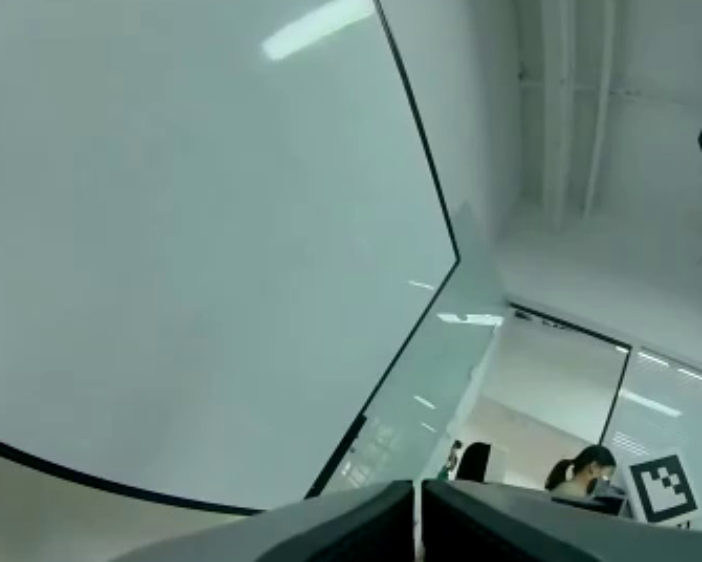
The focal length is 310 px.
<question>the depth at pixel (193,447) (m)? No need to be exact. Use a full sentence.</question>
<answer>Measured from the camera, pixel (193,447) is 0.48 m away.</answer>
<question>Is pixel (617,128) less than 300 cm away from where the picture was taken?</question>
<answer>yep</answer>
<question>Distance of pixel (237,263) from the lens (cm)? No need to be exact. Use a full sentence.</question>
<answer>The estimated depth of pixel (237,263) from the camera is 48 cm.</answer>
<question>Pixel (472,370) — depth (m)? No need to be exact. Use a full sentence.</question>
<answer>Pixel (472,370) sits 1.85 m from the camera.</answer>
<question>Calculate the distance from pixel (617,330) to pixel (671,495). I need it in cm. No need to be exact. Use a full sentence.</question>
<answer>The 3D distance between pixel (617,330) and pixel (671,495) comes to 207 cm.</answer>
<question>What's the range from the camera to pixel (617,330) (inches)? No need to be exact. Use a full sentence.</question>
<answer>From the lens, pixel (617,330) is about 62 in away.</answer>
